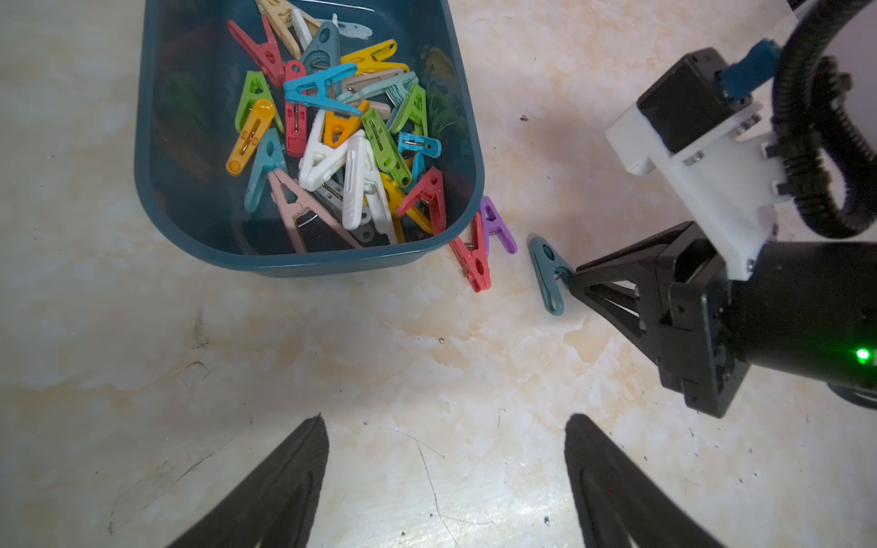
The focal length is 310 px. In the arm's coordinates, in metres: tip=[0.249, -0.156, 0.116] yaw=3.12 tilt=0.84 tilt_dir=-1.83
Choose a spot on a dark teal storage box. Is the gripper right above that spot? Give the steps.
Dark teal storage box: at (142, 142)
Where the gripper would land: (398, 411)
Offset right in the picture ≈ -0.123 m
Offset up in the picture ≈ 0.107 m
Picture right, in the arm's axes = (cos(yaw), sin(yaw)) = (cos(3.12), sin(3.12)) = (-1.000, 0.022)
Picture up, in the arm's axes = (-sin(yaw), cos(yaw)) = (-0.022, -1.000)
Move = offset right × picture right + offset up × picture up = -0.123 × (-1.000, 0.022) + 0.107 × (-0.022, -1.000) = (0.121, -0.110) m
Goal = tip + move = (0.249, -0.156) + (0.121, -0.110) = (0.370, -0.266) m
Distance to move = √(0.121² + (-0.110)²) = 0.164 m
Lined up (within 0.02 m)? 0.164 ≥ 0.02, so no
